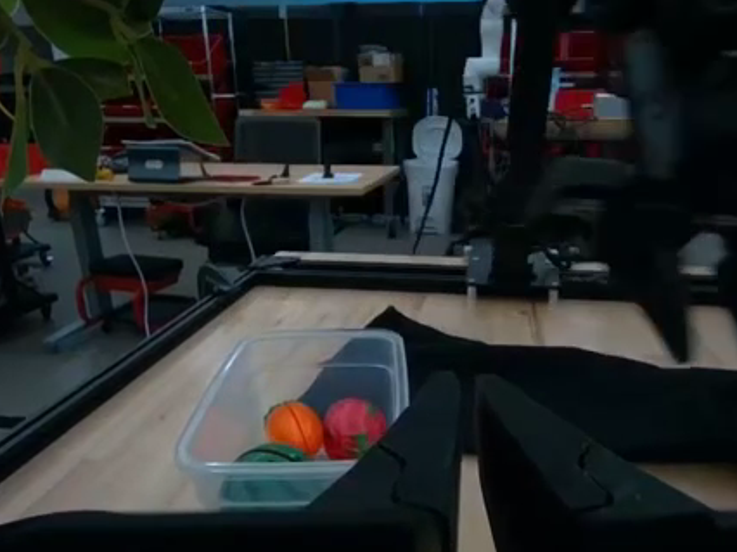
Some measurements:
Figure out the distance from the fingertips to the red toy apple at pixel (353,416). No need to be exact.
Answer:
Approximately 31 cm.
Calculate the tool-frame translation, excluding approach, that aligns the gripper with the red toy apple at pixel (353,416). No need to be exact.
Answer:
6 cm to the left and 16 cm down.
